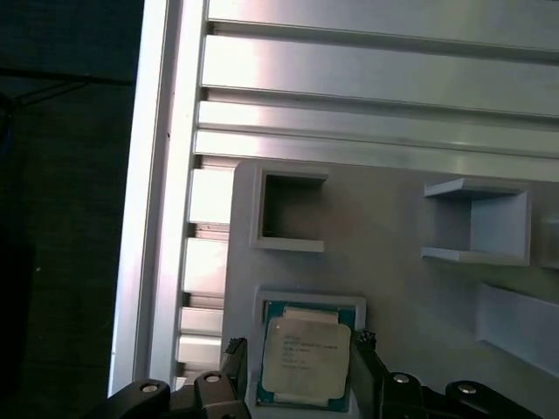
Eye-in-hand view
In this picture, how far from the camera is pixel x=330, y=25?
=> roughly 8.0 inches
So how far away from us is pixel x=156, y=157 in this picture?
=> roughly 7.9 inches
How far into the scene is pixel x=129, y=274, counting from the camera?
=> roughly 7.8 inches
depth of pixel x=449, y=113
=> roughly 8.0 inches
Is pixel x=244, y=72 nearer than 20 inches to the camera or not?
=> yep
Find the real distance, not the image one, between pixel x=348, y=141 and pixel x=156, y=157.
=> roughly 4.4 inches
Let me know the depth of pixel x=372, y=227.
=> roughly 7.6 inches
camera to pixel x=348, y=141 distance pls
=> roughly 8.0 inches
